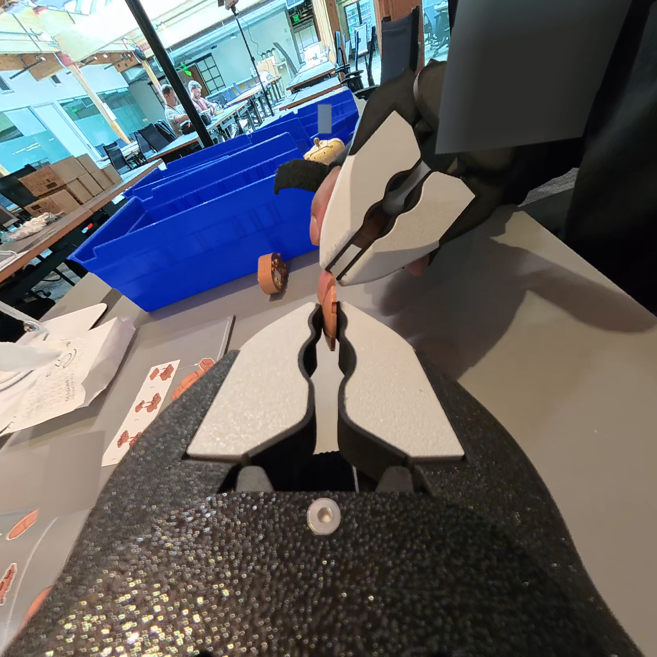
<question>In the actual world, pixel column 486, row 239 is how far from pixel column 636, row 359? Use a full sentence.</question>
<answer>The actual distance between pixel column 486, row 239 and pixel column 636, row 359 is close to 6.2 inches.</answer>
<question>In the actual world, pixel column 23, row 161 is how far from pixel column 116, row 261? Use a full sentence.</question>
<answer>The actual distance between pixel column 23, row 161 and pixel column 116, row 261 is close to 289.7 inches.</answer>
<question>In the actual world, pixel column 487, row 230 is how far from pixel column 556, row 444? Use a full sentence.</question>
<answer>The actual distance between pixel column 487, row 230 and pixel column 556, row 444 is close to 8.5 inches.</answer>
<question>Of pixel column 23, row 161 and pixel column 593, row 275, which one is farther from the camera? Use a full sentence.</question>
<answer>Of the two, pixel column 593, row 275 and pixel column 23, row 161, the farther is pixel column 23, row 161.</answer>
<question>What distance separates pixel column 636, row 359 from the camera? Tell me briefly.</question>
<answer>The depth of pixel column 636, row 359 is 6.3 inches.</answer>
